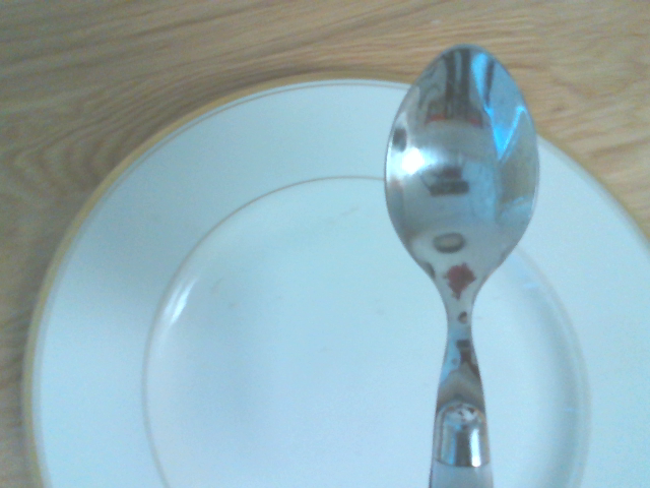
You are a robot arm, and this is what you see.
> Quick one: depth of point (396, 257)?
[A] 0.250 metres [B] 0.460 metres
A
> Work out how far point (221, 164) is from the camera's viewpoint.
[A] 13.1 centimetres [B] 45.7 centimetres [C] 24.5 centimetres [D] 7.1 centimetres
C
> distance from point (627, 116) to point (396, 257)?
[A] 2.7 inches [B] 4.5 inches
B
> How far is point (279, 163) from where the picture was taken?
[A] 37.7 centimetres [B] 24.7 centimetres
B
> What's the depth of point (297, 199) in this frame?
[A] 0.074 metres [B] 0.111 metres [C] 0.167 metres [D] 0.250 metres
D
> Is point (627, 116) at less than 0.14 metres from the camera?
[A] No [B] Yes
A
